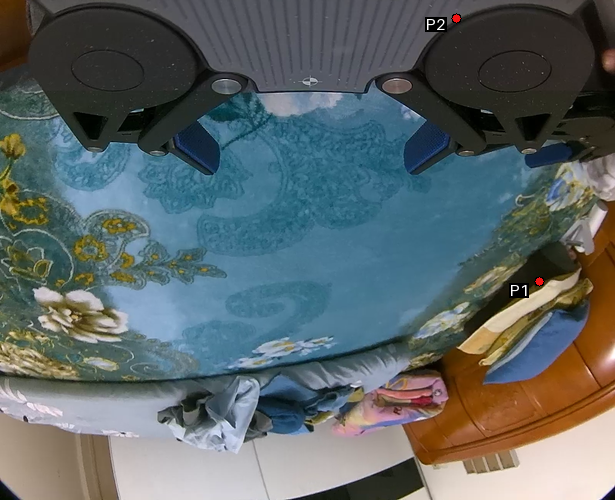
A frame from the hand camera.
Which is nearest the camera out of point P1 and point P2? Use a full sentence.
Between point P2 and point P1, the nearer to the camera turns out to be point P2.
